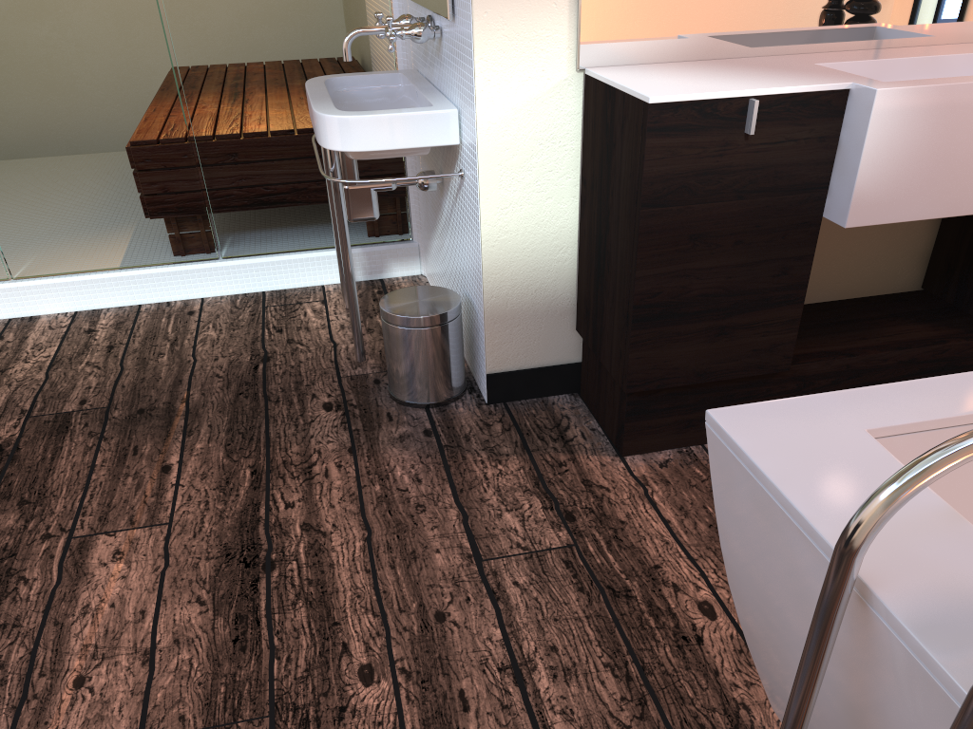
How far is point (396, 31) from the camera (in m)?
2.081
